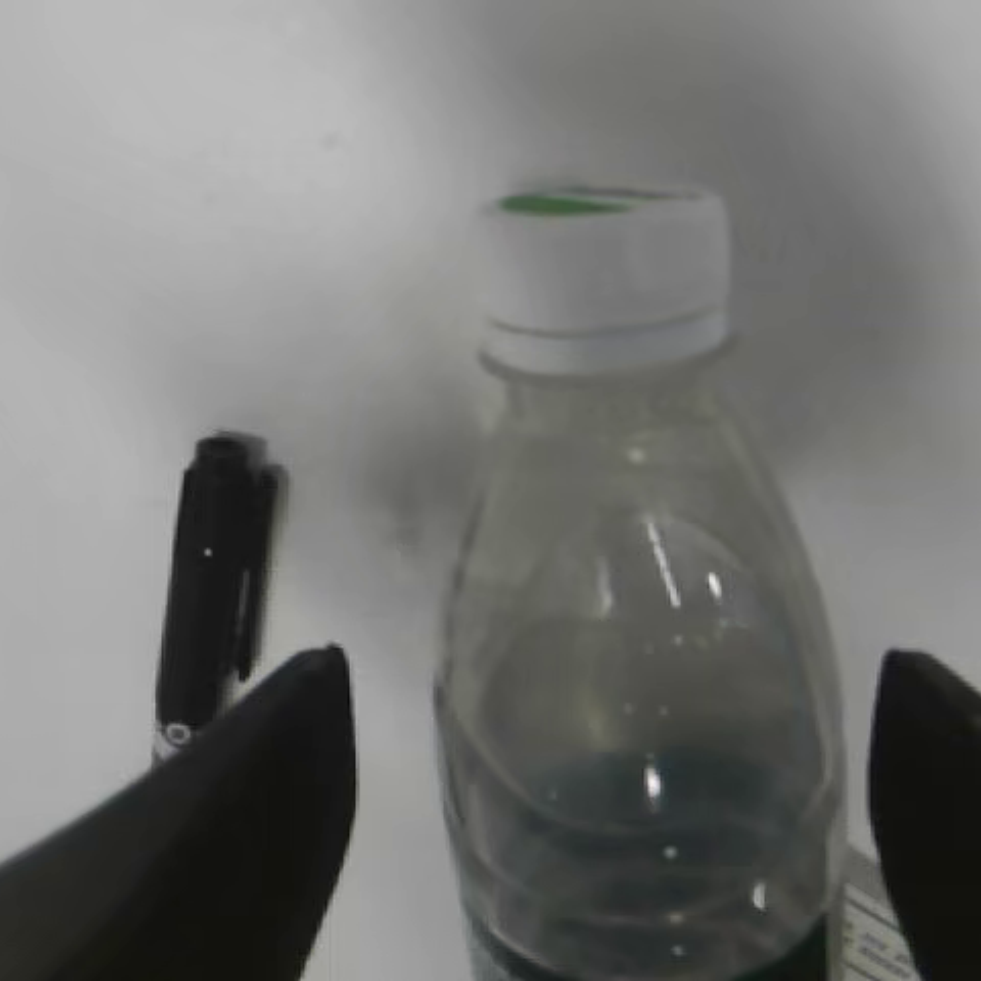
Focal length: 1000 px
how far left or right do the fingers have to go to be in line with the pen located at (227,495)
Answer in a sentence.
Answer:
The lateral offset of the pen located at (227,495) from the gripper fingertips is 58 millimetres to the left.
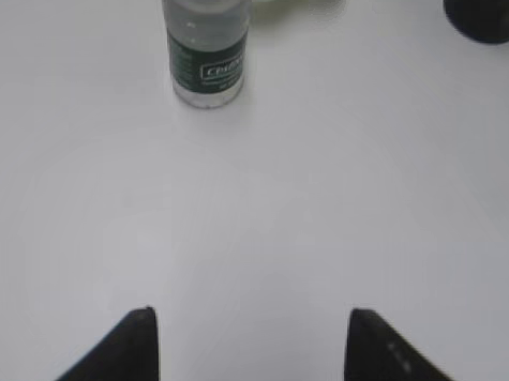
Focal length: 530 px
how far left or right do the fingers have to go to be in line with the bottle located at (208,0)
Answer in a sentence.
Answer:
The lateral offset of the bottle located at (208,0) from the gripper fingertips is 24 millimetres to the left.
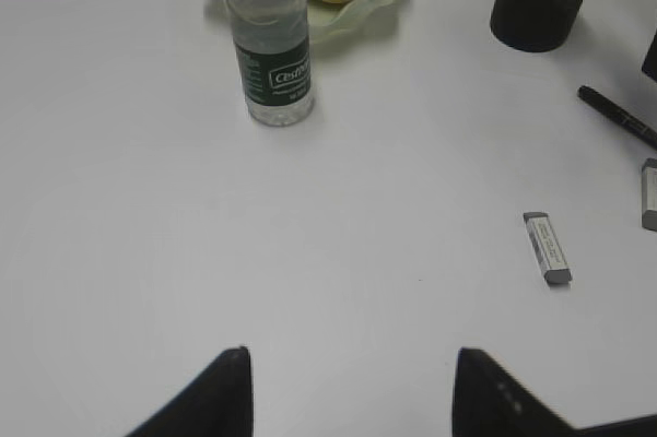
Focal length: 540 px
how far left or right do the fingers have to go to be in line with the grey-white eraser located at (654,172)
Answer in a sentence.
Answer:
The lateral offset of the grey-white eraser located at (654,172) from the gripper fingertips is 244 millimetres to the right.
